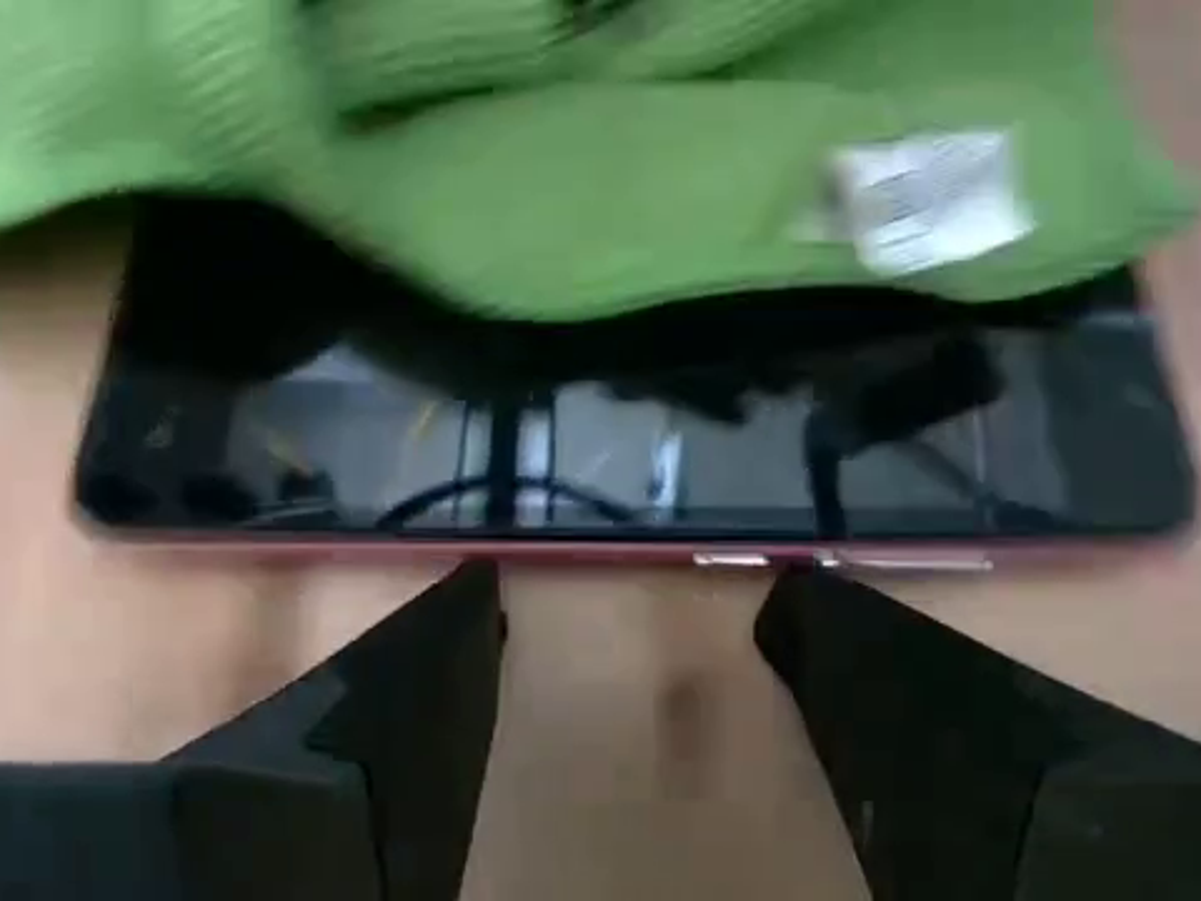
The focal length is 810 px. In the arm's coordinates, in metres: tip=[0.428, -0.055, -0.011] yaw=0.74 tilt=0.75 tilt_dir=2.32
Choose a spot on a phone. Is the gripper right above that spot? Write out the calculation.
Phone: pixel (624, 436)
Going straight down, the gripper lands at: (654, 599)
Gap right in the picture: about -0.004 m
Gap up in the picture: about 0.020 m
Picture right, in the arm's axes = (cos(yaw), sin(yaw)) = (cos(0.74), sin(0.74)) = (0.738, 0.674)
Picture up, in the arm's axes = (-sin(yaw), cos(yaw)) = (-0.674, 0.738)
Move = gap right * picture right + gap up * picture up = -0.004 * (0.738, 0.674) + 0.020 * (-0.674, 0.738) = (-0.016, 0.012) m
Goal = tip + move = (0.428, -0.055) + (-0.016, 0.012) = (0.412, -0.043) m
Distance to move = sqrt((-0.016)^2 + 0.012^2) = 0.02000 m
Lined up (within 0.02 m)? 0.02000 >= 0.02, so no
